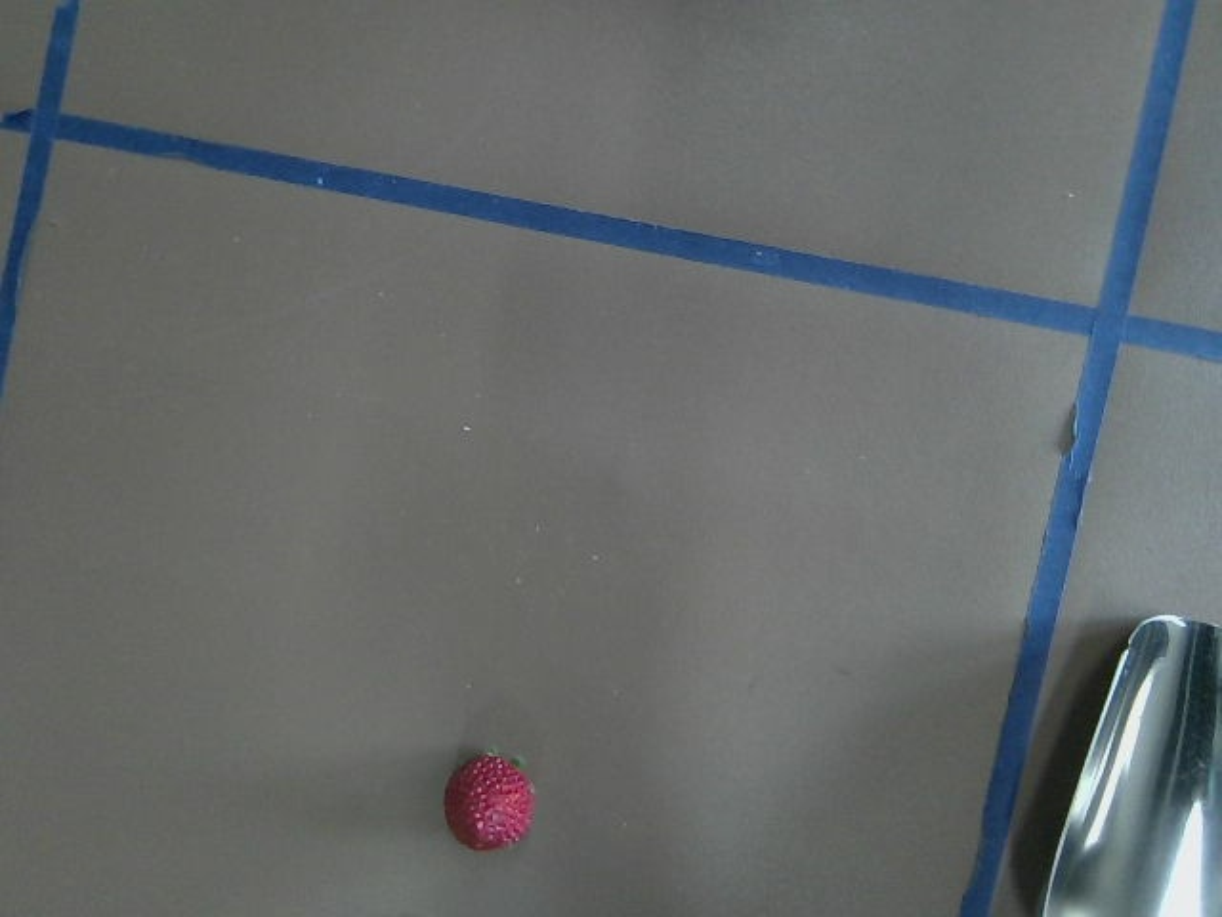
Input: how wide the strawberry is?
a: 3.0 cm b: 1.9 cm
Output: a
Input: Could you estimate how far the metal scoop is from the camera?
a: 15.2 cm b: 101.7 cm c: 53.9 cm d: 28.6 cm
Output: d
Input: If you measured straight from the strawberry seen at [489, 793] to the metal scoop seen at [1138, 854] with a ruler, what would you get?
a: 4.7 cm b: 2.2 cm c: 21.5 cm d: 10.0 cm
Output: c
